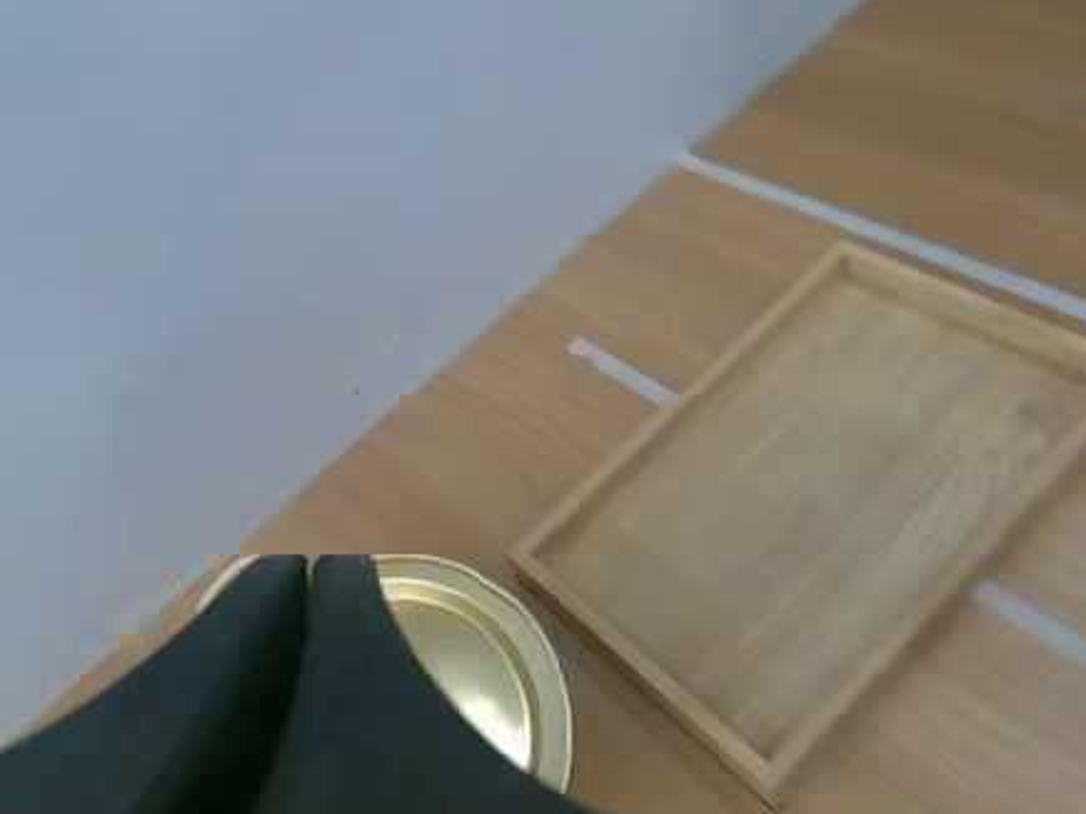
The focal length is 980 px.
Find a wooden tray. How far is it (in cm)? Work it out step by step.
Position in the image: (767, 543)
Endpoints: (710, 370), (960, 587)
Apparent size = √((960 - 710)² + (587 - 370)²) = 331 px
True size ≈ 17.3 cm
Distance = focal length · true size / apparent size = 980 · 17.3 / 331 = 51.2 cm
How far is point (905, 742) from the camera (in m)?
0.391
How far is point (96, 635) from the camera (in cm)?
54.5
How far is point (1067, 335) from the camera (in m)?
0.486
